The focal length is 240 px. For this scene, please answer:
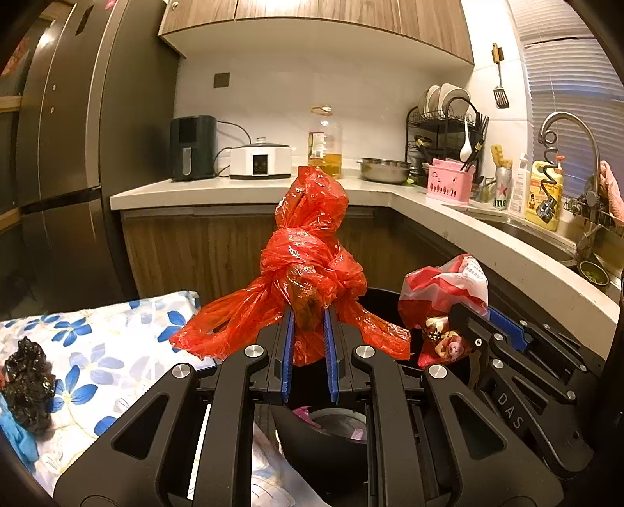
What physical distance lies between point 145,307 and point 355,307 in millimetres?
410

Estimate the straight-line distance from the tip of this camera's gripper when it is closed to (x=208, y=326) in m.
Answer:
0.063

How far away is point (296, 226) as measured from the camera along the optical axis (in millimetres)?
135

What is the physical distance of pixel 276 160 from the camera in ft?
2.925

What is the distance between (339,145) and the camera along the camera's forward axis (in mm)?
989

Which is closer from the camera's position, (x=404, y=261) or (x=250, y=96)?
(x=404, y=261)

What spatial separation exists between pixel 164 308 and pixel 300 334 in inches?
14.22

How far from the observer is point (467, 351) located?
123 millimetres

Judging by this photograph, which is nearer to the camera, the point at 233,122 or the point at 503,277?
the point at 503,277

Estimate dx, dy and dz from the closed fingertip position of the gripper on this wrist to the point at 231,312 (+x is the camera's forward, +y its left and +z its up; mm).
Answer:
(0, 46, -3)

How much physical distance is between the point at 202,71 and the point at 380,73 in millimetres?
983

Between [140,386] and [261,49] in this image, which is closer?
[140,386]

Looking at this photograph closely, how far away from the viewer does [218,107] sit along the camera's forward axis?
1.025m

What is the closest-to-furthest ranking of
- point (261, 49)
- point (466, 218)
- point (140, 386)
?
point (140, 386), point (466, 218), point (261, 49)

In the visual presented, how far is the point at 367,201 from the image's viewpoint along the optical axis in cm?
70.8

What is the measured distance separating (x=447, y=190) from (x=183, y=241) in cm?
87.7

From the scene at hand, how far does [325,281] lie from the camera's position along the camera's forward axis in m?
0.116

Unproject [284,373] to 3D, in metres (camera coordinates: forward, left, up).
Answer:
(0.073, 0.009, -0.042)

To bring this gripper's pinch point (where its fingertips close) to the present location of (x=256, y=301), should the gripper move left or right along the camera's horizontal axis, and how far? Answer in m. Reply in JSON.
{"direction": "left", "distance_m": 0.029}

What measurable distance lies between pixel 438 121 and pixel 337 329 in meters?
1.195

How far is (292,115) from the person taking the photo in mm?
1089

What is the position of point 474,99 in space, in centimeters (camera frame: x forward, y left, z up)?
(80.5, -83.5, 75.7)

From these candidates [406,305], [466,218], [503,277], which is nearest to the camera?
[406,305]

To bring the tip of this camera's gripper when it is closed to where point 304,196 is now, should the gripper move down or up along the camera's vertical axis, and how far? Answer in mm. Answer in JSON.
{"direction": "up", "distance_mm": 64}

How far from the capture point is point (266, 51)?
934mm

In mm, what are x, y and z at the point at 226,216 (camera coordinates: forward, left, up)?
(704, 258, 100)

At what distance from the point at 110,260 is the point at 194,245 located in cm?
35.0
